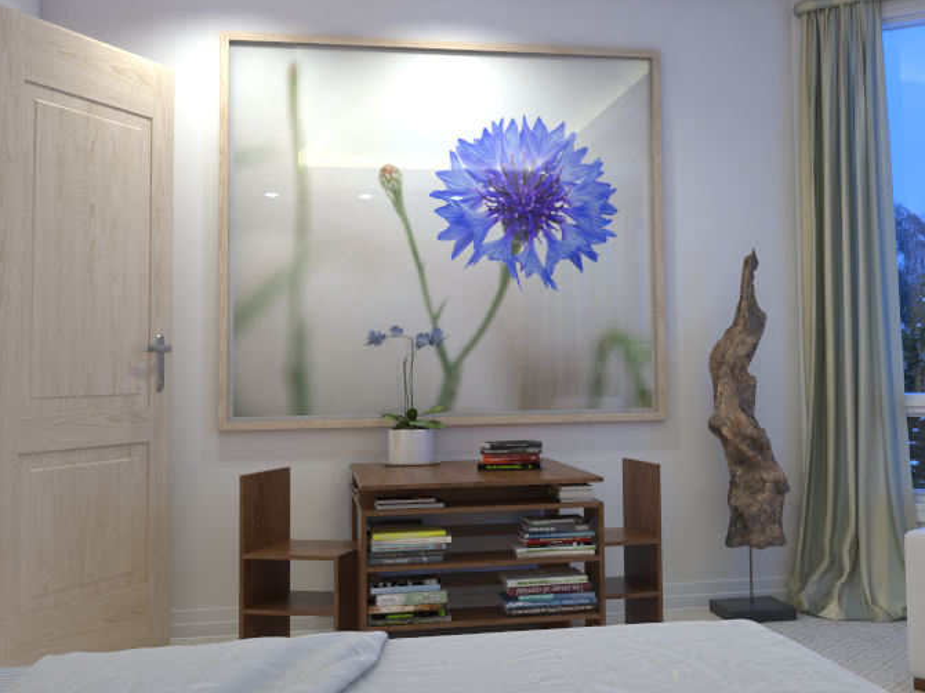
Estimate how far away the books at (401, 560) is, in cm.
372.7
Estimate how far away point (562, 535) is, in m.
3.838
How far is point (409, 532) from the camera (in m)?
3.732
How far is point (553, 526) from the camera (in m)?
3.835
